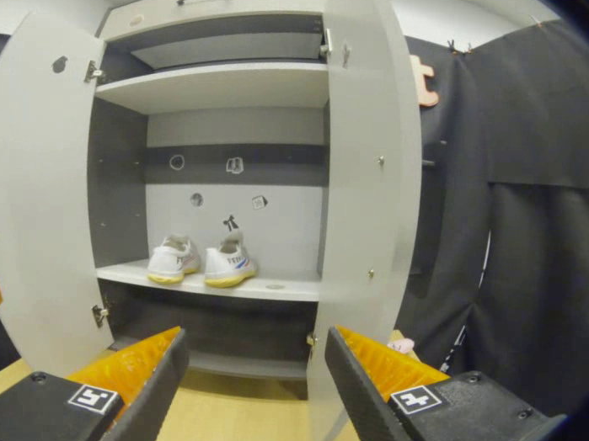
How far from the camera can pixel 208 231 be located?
2.363 feet

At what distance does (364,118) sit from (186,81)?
0.387 m

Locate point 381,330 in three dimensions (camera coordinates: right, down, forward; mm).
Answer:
(70, 95, 186)

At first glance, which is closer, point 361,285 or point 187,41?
point 361,285

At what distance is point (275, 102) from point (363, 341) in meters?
0.636

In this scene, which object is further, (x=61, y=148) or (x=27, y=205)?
(x=61, y=148)

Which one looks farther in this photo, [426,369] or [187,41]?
[187,41]

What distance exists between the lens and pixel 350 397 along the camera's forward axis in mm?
95

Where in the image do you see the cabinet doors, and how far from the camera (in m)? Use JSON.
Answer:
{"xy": [29, 189], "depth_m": 0.263}

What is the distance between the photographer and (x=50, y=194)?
31.6 cm

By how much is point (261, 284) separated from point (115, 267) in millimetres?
344

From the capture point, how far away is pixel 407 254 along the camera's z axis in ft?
0.579

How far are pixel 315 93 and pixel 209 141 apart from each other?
0.321m

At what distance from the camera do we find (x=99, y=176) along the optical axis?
46.8 cm

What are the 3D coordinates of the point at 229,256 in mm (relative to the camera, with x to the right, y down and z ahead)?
(-118, 74, 477)

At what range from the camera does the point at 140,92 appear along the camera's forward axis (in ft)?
1.495

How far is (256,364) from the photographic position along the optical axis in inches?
19.07

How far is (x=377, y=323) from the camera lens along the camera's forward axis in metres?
0.188
